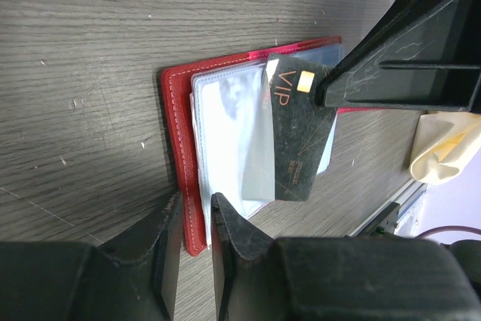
[request] Suppose someone pokes the cream cloth near column 447, row 143 so it slides right in the picture; does it go away from the centre or toward the centre of the frame?
A. away from the centre
B. toward the centre
[reply] A
[request] Where should a text box go to avoid covering the cream cloth near column 447, row 143, left or right?
A. right
B. left
[reply] B
[request] Relative to the black VIP credit card near column 302, row 120, which way, right or left in the camera view, is the gripper's sideways misalignment?
A. left
B. right
[reply] A
